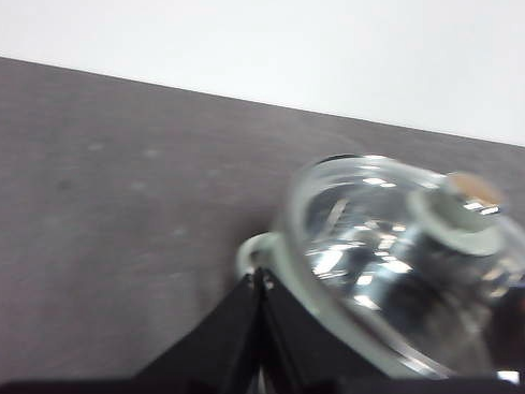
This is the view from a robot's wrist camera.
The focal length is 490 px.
(1) how far r the fingers from the lid at (417, 248)
I need it in centimetres. Tell me briefly.
Solution: Right now, the lid at (417, 248) is 29.5 centimeters from the gripper tips.
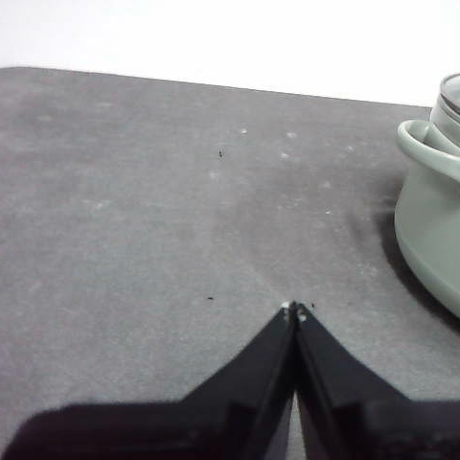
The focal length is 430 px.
(2) how far r the fingers from the pot handle at (455, 163)
I need it in centimetres. Tell me briefly.
Solution: Right now, the pot handle at (455, 163) is 16.2 centimeters from the gripper tips.
